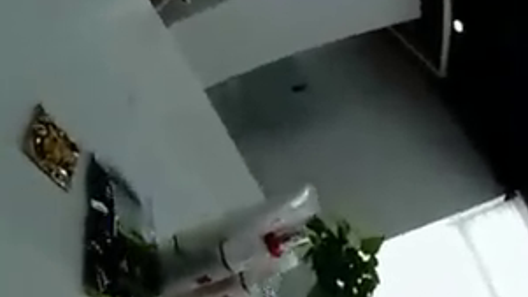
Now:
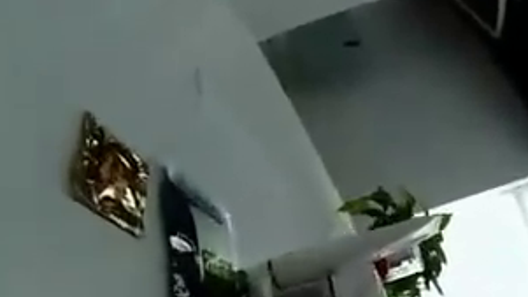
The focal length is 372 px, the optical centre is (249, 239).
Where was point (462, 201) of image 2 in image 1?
[404, 235]
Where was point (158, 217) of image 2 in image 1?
[83, 184]
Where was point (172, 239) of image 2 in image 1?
[93, 202]
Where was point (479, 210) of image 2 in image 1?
[421, 241]
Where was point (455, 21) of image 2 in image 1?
[401, 64]
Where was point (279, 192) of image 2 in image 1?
[204, 204]
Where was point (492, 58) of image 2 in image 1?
[436, 97]
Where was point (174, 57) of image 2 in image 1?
[112, 79]
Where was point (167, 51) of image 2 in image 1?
[106, 74]
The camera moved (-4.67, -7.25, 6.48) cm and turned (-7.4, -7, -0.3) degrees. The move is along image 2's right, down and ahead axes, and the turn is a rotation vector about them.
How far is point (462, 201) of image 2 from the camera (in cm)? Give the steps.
In image 1: (404, 235)
Lens distortion: too large to triangulate
Estimated depth ≈ 225.5 cm
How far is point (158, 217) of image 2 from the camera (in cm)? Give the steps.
In image 1: (83, 184)
Lens distortion: too large to triangulate
Estimated depth ≈ 24.0 cm
